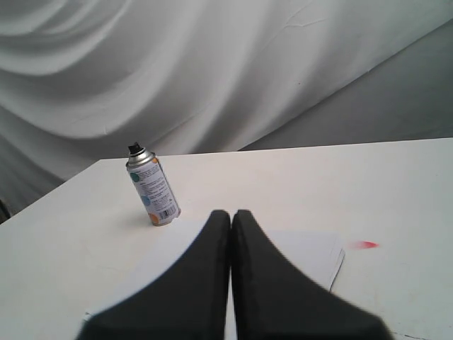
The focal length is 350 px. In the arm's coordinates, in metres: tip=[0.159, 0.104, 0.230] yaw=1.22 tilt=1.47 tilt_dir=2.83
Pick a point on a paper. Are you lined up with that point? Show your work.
Paper: at (311, 254)
Spot straight below the gripper: below the picture
Gap right in the picture ≈ 0.033 m
Gap up in the picture ≈ 0.258 m
Picture right, in the arm's axes = (cos(yaw), sin(yaw)) = (cos(1.22), sin(1.22)) = (0.344, 0.939)
Picture up, in the arm's axes = (-sin(yaw), cos(yaw)) = (-0.939, 0.344)
Move = gap right · picture right + gap up · picture up = 0.033 · (0.344, 0.939) + 0.258 · (-0.939, 0.344) = (-0.231, 0.120) m
New position = tip + move = (0.159, 0.104) + (-0.231, 0.120) = (-0.072, 0.224) m
Length of the move = √((-0.231)² + 0.120²) = 0.260 m
Lined up (within 0.02 m)? 0.260 ≥ 0.02, so no
